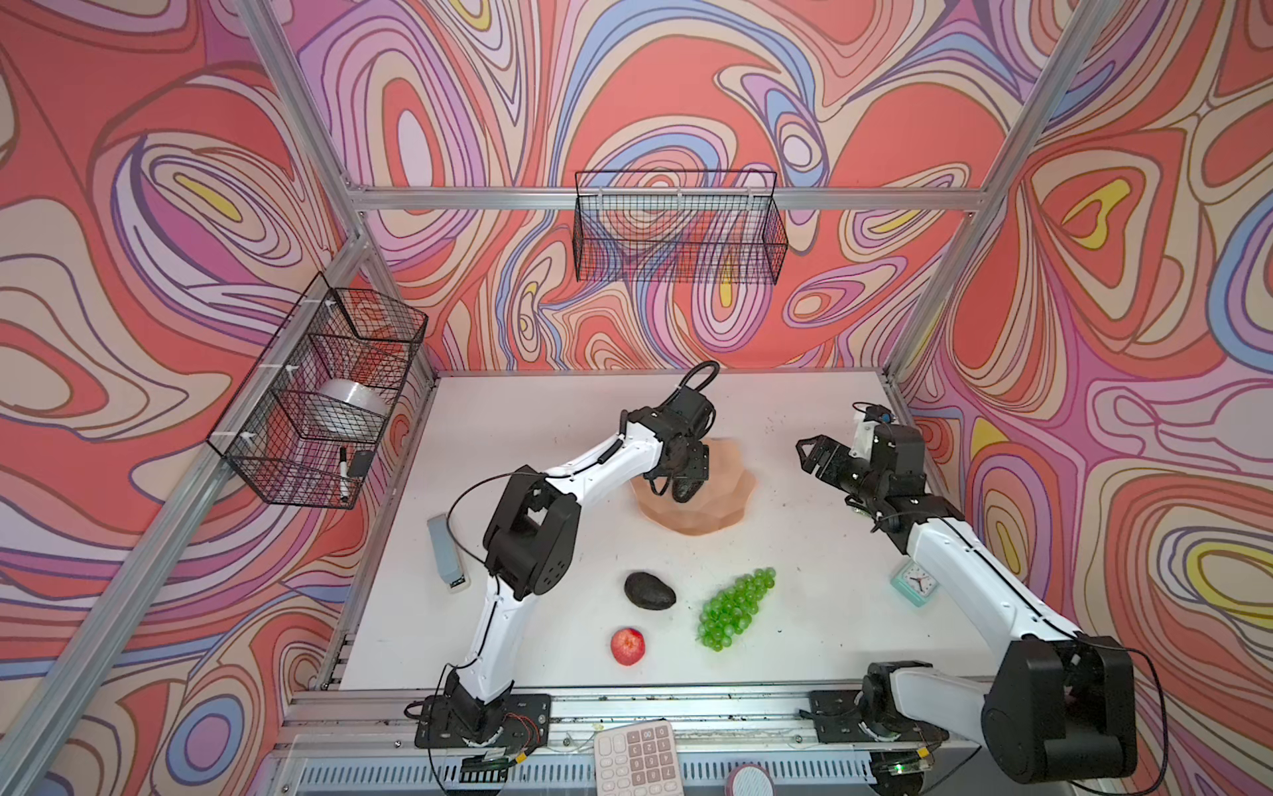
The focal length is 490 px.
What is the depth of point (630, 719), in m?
0.763
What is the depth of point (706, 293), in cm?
111.4
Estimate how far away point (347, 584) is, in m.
0.935
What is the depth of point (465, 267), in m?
1.052
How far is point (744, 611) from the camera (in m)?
0.816
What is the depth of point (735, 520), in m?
0.918
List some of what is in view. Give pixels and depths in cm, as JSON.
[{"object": "red peach fruit", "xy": [628, 645], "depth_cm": 78.2}, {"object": "green grape bunch", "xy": [724, 617], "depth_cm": 81.3}, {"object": "dark avocado", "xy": [647, 591], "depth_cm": 83.2}, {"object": "silver tape roll", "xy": [349, 391], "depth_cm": 75.6}]
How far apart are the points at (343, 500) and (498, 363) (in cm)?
61.0
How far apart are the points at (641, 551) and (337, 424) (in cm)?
55.7
